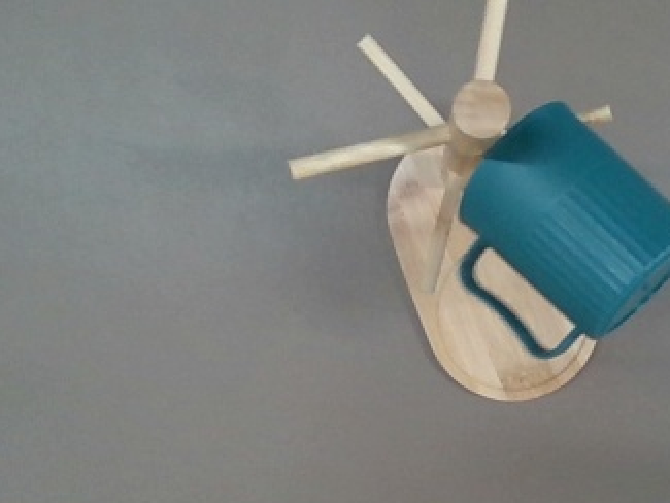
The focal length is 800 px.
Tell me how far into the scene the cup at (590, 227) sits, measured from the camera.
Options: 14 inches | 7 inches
14 inches
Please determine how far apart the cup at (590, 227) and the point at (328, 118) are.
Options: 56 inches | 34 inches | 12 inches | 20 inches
12 inches
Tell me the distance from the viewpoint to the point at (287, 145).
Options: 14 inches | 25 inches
25 inches
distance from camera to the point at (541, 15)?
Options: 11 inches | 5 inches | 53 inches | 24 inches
24 inches
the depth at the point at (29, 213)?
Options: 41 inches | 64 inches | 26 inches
26 inches
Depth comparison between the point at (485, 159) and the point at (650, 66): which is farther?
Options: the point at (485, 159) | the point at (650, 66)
the point at (650, 66)
